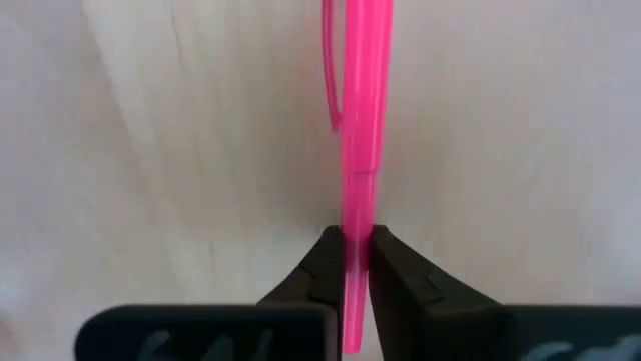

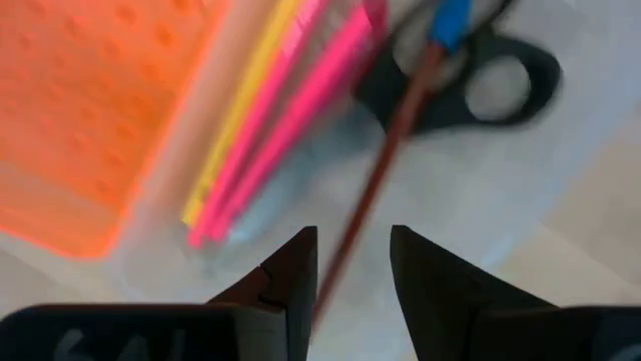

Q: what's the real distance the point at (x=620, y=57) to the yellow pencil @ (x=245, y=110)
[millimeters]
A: roughly 142 millimeters
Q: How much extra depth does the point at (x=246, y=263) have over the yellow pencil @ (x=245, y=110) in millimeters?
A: Looks like 38 millimeters.
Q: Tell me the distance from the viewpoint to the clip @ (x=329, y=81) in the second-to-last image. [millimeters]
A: I'd estimate 88 millimeters.
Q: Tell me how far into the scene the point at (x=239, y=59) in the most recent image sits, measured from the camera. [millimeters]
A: Estimated at 131 millimeters.
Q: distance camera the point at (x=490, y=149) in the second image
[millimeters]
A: 135 millimeters or so.
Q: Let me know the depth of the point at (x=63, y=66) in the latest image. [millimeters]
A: Its depth is about 137 millimeters.
